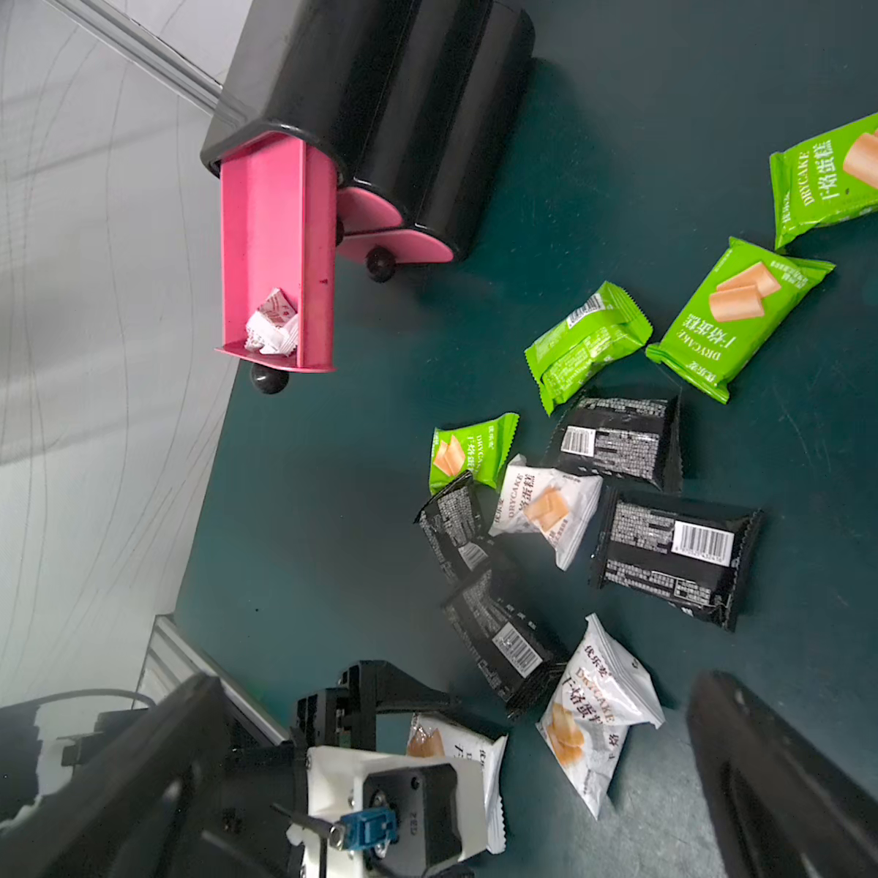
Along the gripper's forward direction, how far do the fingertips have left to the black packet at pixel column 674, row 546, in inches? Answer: 6
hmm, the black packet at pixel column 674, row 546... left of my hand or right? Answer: right
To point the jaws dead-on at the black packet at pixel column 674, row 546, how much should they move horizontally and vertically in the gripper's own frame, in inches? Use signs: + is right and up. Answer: (5, -3)
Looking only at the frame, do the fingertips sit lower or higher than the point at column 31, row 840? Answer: higher
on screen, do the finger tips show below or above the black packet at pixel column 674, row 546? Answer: below
